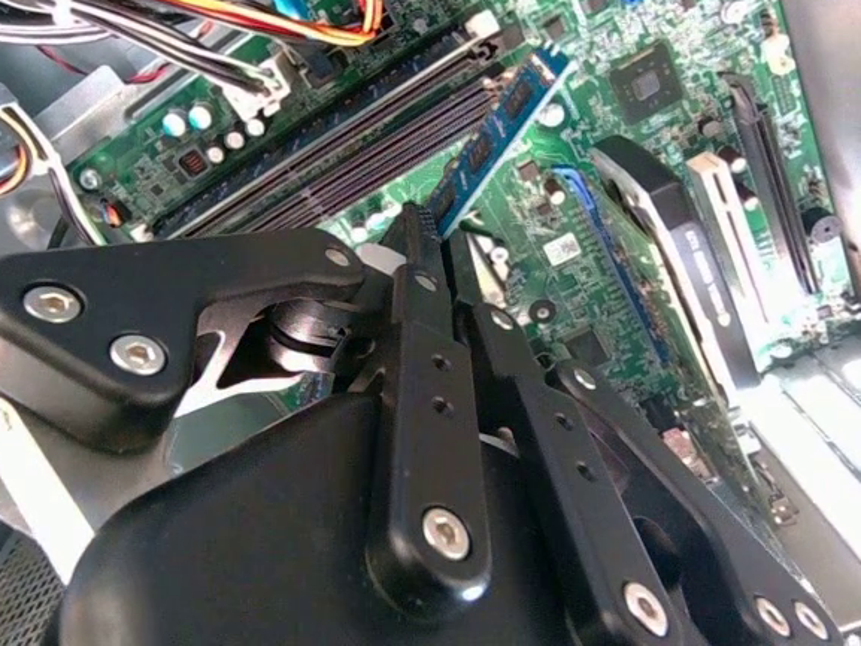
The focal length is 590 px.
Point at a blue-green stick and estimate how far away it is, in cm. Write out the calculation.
Pixel: (502, 140)
Edge pixels: (434, 218), (559, 49)
Apparent span = √((559 − 434)² + (218 − 49)²) = 210 px
Physical span ≈ 5.4 cm
Depth = focal length × physical span ÷ apparent span = 590 × 5.4 ÷ 210 = 15.2 cm
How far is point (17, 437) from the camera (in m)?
0.071
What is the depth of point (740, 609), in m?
0.078
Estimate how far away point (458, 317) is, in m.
0.130
